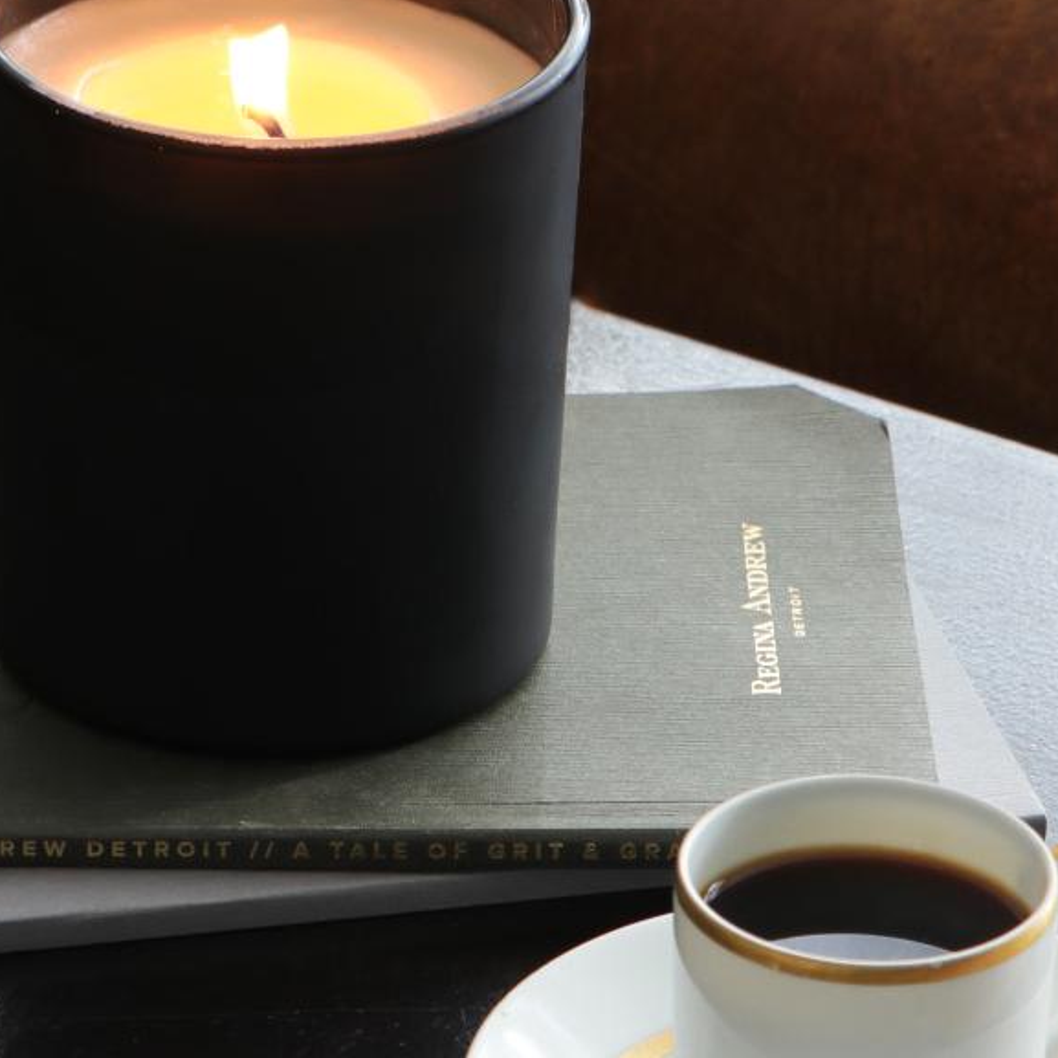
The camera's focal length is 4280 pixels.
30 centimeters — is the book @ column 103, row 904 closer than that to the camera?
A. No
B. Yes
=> A.
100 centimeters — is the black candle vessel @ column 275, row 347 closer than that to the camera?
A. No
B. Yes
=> B.
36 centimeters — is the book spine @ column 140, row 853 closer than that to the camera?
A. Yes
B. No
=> B.
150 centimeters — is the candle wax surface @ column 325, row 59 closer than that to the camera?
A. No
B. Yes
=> B.
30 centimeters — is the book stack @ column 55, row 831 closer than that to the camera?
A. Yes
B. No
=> B.
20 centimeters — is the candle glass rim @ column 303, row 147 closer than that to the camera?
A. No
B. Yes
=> A.
